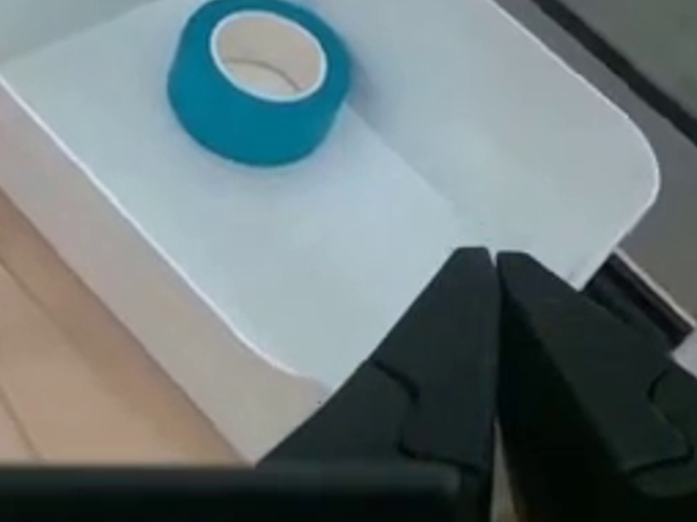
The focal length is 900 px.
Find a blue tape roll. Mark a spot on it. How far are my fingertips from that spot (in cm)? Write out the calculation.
Where the fingertips would meet: pixel (497, 286), depth: about 10.9 cm
Blue tape roll: pixel (264, 130), depth: about 30.6 cm
Ahead = object depth - fingertip depth = 30.6 - 10.9 = 19.7 cm
Right of the fingertips: about -6.0 cm
Down from the fingertips: about -2.0 cm
Straight-line distance = sqrt(ahead^2 + right^2 + down^2) = sqrt(19.7^2 + (-6.0)^2 + (-2.0)^2) = 20.7 cm
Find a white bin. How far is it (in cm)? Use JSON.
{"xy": [259, 267], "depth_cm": 29.4}
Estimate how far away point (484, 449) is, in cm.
6.3
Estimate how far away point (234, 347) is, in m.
0.219
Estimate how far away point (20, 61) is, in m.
0.307
